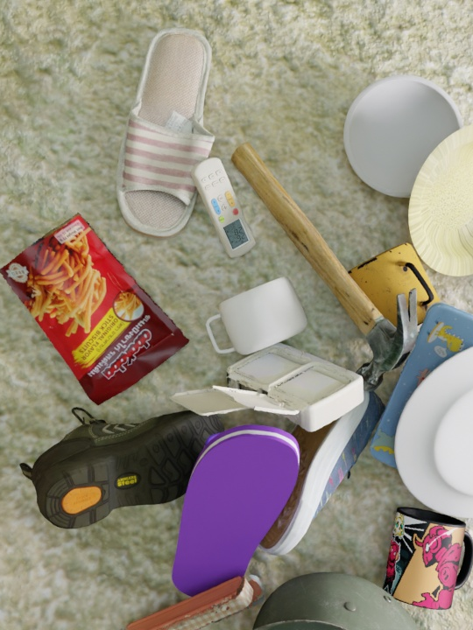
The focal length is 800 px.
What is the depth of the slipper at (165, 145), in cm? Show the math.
Edge pixels: (199, 32), (141, 233)
Physical size parallel to the image plane ≈ 25.5 cm
Size in the image = √((199 − 141)² + (233 − 32)²) = 209 px
Distance = focal length × physical size / size in the image = 800 × 25.5 / 209 = 97.6 cm
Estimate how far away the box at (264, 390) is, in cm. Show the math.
Edge pixels: (180, 392), (342, 416)
Physical size parallel to the image plane ≈ 18.2 cm
Size in the image = √((342 − 180)² + (416 − 392)²) = 164 px
Distance = focal length × physical size / size in the image = 800 × 18.2 / 164 = 88.8 cm
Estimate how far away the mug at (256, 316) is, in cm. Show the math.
Edge pixels: (209, 338), (300, 301)
Physical size parallel to the image plane ≈ 11.6 cm
Size in the image = √((300 − 209)² + (338 − 301)²) = 98 px
Distance = focal length × physical size / size in the image = 800 × 11.6 / 98 = 94.7 cm
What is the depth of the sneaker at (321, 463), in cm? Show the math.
Edge pixels: (370, 391), (266, 553)
Physical size parallel to the image plane ≈ 23.2 cm
Size in the image = √((370 − 266)² + (553 − 391)²) = 193 px
Distance = focal length × physical size / size in the image = 800 × 23.2 / 193 = 96.2 cm
